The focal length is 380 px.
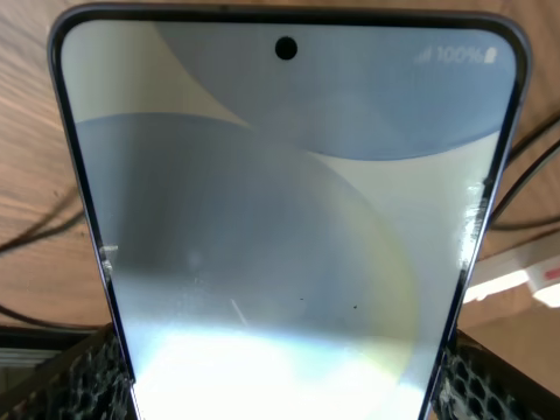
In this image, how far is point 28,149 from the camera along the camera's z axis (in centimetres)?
16.8

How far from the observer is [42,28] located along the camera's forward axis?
4.90 inches

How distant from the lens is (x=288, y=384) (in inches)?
3.53

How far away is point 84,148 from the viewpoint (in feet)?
0.224

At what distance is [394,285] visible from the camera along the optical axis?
0.249ft

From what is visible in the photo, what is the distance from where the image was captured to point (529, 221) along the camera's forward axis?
0.322 meters

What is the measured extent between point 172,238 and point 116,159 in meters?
0.018

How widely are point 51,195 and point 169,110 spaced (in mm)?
166

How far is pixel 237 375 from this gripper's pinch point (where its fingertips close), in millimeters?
14

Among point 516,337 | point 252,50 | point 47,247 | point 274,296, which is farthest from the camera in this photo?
point 516,337

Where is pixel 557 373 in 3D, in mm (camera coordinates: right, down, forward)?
(475, 281, 629)

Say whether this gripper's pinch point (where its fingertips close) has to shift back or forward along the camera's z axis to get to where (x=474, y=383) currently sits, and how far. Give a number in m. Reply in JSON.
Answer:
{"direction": "back", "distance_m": 0.022}

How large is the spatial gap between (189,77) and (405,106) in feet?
0.116

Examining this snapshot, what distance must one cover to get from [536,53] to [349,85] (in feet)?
0.505

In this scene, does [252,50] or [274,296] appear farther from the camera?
[274,296]

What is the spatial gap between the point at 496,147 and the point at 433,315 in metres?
0.037

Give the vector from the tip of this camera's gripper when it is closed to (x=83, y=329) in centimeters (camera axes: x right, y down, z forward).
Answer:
(-19.8, 8.6, 28.5)

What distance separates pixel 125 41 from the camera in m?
0.060

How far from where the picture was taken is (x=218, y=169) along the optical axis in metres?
0.068

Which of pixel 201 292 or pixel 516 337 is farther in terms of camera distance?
pixel 516 337

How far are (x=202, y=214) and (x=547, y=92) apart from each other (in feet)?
0.648

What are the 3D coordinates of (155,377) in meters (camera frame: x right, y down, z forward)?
(-0.030, 0.040, 0.091)

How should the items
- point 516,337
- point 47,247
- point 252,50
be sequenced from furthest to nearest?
point 516,337
point 47,247
point 252,50

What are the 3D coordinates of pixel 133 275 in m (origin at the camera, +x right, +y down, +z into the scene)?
(-0.030, 0.014, 0.080)

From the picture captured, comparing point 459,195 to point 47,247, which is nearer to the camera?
point 459,195

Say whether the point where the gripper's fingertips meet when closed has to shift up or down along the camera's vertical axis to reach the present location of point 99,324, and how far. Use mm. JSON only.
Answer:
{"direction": "down", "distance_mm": 79}

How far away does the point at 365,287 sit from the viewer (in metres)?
0.077
